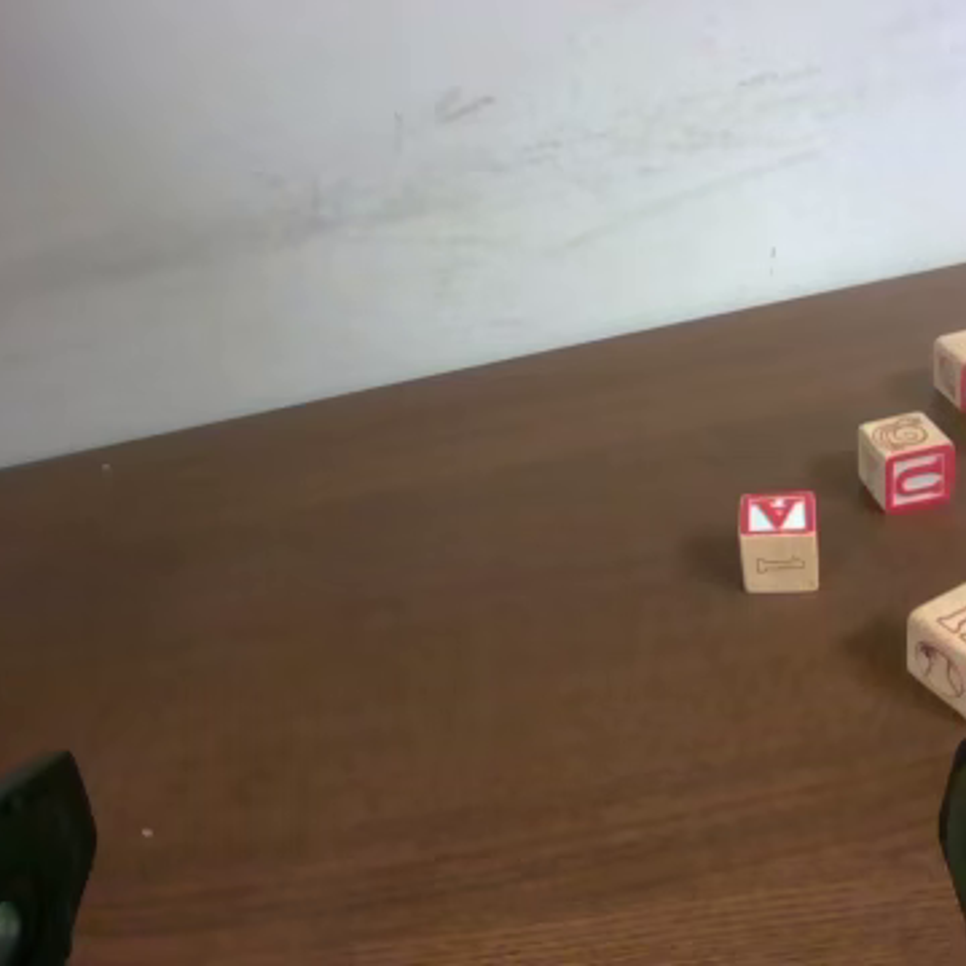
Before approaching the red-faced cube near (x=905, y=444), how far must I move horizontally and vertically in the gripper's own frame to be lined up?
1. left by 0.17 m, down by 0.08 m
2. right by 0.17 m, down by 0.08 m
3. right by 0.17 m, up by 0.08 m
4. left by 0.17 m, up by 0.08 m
2
